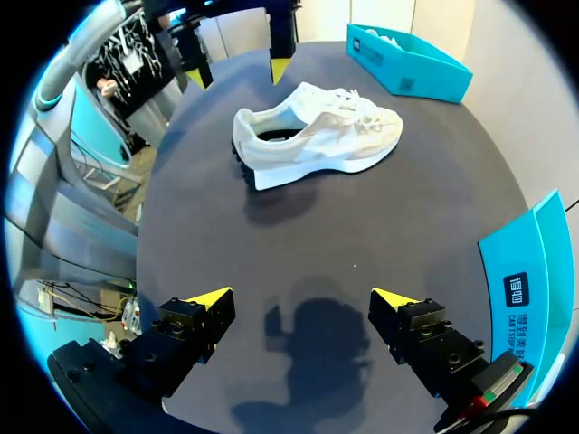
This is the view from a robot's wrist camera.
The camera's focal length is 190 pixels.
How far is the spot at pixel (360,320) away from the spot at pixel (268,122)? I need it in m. 0.311 m
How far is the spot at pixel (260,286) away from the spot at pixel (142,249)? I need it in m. 0.268 m
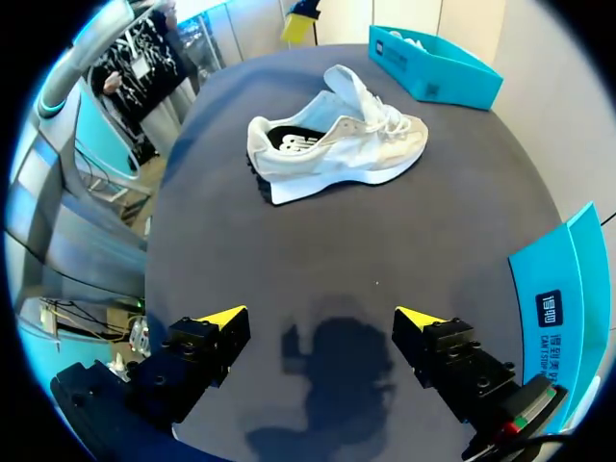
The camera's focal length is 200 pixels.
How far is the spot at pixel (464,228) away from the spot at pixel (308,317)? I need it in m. 0.265 m
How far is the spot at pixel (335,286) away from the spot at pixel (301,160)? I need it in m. 0.160 m
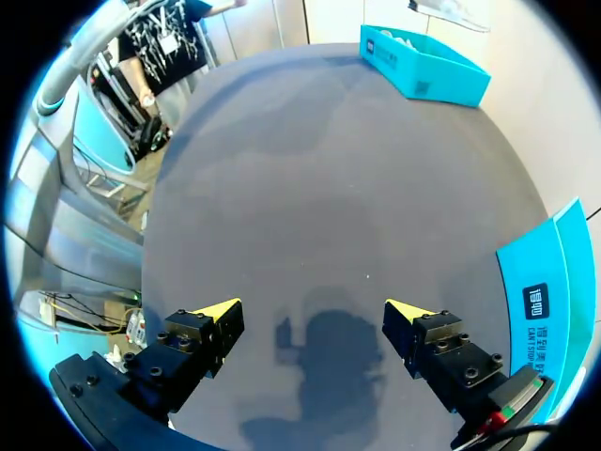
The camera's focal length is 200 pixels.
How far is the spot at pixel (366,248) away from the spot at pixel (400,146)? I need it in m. 0.212 m
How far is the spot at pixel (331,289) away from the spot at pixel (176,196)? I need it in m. 0.342 m
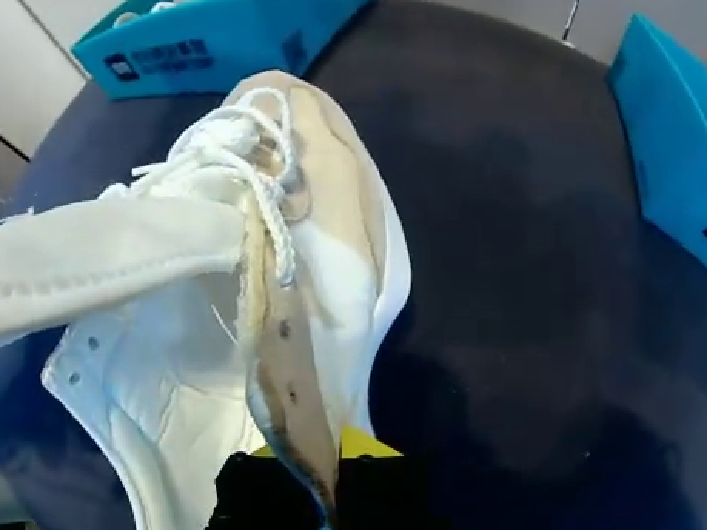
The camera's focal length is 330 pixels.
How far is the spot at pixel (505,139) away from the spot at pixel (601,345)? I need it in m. 0.210 m
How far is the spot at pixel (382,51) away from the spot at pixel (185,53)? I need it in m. 0.235 m
